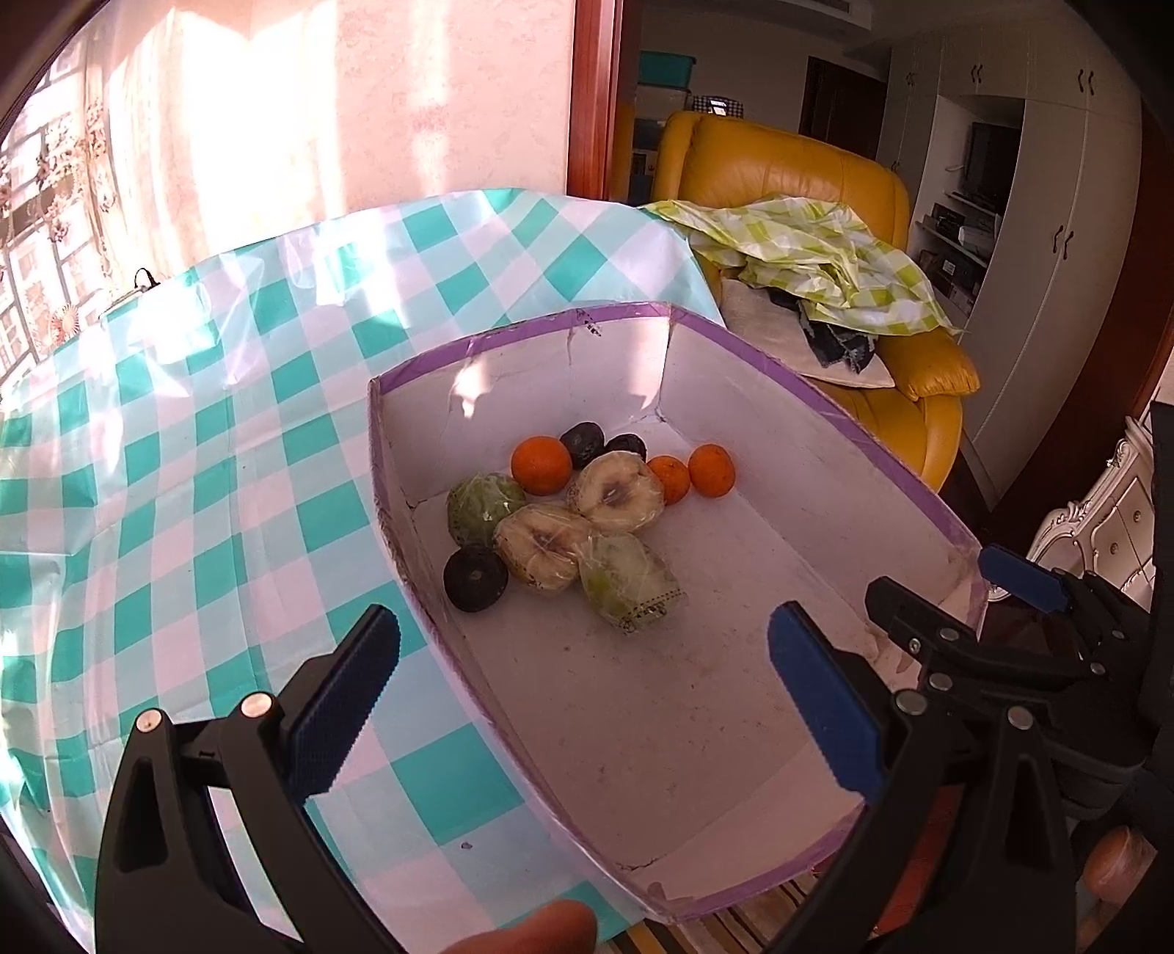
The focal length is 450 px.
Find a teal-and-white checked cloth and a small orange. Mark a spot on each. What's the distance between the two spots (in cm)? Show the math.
Teal-and-white checked cloth: at (205, 601), depth ≈ 24.6 cm
Small orange: at (540, 465), depth ≈ 31.5 cm
Gap in the image plane ≈ 27.9 cm
Depth gap = 31.5 - 24.6 = 6.9 cm
Total distance = √(gap in the image plane² + depth gap²) = √(27.9² + 6.9²) = 28.7 cm
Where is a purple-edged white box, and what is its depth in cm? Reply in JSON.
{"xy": [662, 743], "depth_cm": 21.9}
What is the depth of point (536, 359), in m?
0.318
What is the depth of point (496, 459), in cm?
34.7
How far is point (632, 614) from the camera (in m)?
0.227
